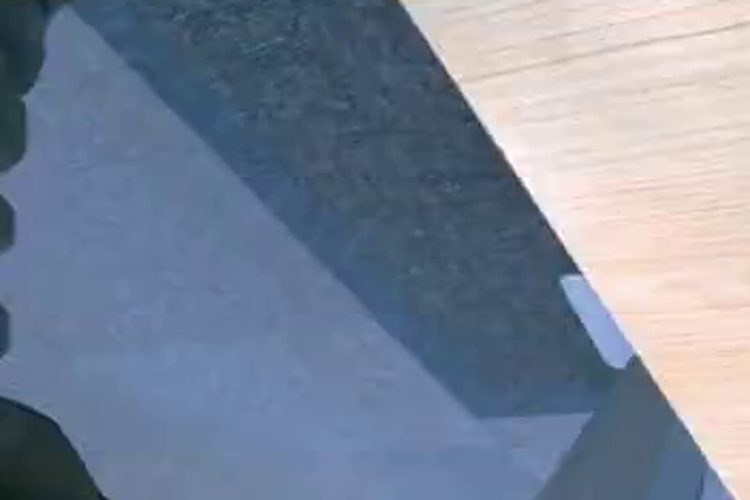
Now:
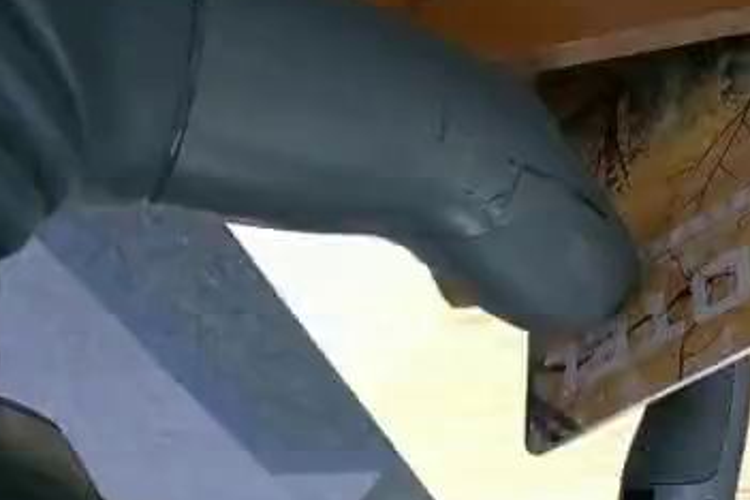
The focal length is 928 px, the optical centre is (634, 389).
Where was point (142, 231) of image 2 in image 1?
[353, 188]
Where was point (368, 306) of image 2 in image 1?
[669, 259]
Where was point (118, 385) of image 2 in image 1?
[336, 337]
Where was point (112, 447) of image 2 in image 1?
[332, 396]
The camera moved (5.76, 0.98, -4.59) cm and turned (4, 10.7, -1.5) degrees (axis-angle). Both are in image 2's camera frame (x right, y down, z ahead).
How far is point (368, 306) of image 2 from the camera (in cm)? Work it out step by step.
Match in image 1: (669, 259)
Lens distortion: small
Corrected for the turn = (669, 259) rotated by (-4, -10.7, 1.5) degrees = (498, 322)
Disparity in x = 498 - 368 = 130 px
Pixels from centre = 498 - 634 = -136 px
Depth = (focal length · move right - pixels from centre · move ahead) / disparity = (928 · 5.76 - (-136) · (-4.59)) / 130 = (5345.28 - 624.24) / 130 = 4721.04 / 130 = 36.3 cm
